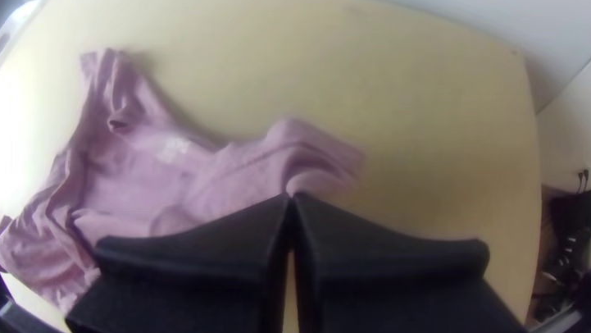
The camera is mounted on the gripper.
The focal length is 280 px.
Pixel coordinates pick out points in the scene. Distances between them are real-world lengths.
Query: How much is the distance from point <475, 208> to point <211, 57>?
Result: 38.6 centimetres
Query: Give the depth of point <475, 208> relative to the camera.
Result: 27.3 centimetres
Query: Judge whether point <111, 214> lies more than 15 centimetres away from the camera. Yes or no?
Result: yes
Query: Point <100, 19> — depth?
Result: 41.0 centimetres
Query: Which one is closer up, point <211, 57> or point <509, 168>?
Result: point <509, 168>
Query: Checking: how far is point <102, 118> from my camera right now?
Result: 31.0 centimetres
